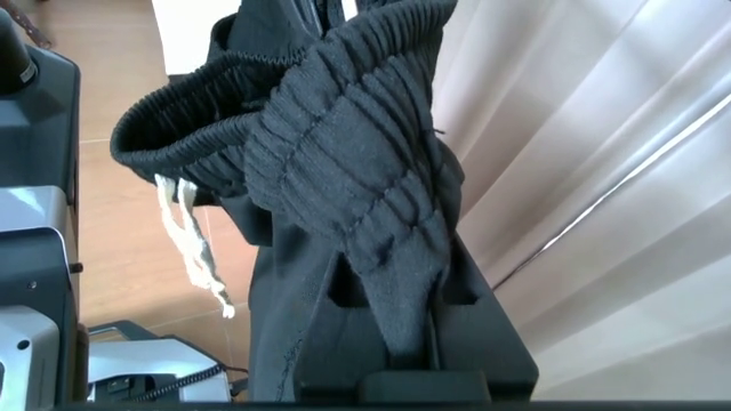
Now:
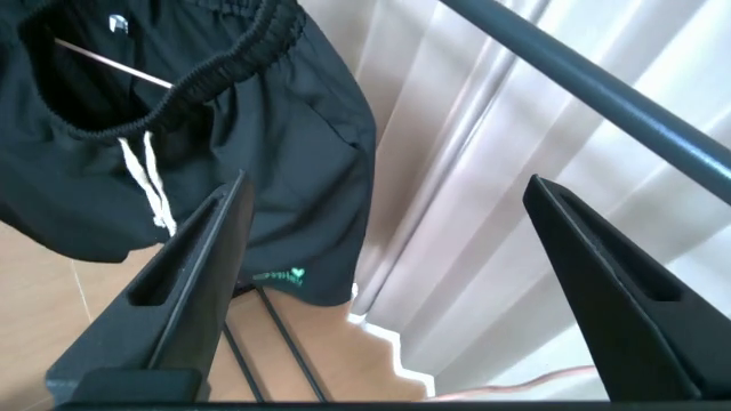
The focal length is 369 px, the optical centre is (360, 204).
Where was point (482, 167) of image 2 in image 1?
[650, 198]
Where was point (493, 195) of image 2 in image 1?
[656, 233]
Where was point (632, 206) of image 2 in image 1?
out of view
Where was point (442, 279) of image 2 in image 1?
[558, 304]
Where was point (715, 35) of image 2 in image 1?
out of view
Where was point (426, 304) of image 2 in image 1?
[530, 323]
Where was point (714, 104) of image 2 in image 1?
out of view
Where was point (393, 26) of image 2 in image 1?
[573, 23]
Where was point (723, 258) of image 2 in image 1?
out of view
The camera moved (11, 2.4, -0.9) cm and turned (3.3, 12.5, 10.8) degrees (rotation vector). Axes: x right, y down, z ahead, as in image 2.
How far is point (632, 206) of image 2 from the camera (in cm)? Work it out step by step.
In image 1: out of view, so can't triangulate
Estimated depth ≈ 56.3 cm
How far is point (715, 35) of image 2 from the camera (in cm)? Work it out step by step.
In image 1: out of view, so can't triangulate
Estimated depth ≈ 40.0 cm
